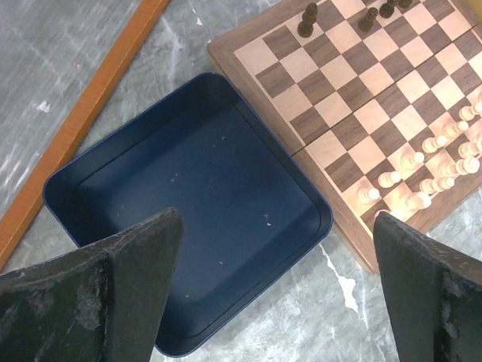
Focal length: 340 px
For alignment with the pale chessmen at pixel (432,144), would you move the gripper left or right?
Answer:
right
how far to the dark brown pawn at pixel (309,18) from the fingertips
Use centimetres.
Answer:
approx. 25.7 centimetres
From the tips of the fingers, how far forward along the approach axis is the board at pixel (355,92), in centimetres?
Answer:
approx. 21.5 centimetres
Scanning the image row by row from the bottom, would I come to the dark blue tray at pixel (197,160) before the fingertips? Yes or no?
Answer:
no
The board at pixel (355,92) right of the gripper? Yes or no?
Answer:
yes
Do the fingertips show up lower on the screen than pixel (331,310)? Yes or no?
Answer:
no
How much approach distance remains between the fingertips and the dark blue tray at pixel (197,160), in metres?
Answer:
approx. 0.149 metres
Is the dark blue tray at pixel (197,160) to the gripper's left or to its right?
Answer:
left
